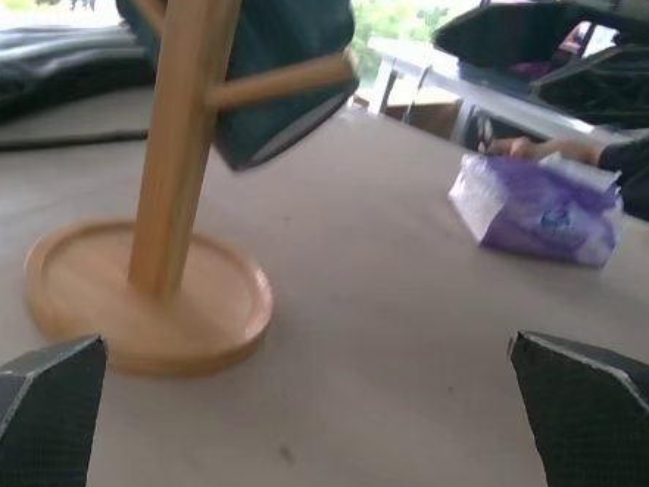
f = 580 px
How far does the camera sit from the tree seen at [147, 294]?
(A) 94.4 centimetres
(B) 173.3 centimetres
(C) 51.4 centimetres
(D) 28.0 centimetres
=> D
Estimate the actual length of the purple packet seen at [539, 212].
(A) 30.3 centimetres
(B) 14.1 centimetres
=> B
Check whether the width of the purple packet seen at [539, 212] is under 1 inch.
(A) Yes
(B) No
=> B
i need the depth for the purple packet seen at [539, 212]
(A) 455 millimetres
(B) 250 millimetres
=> A
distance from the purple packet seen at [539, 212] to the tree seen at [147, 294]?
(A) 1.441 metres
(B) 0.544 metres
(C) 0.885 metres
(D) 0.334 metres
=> D
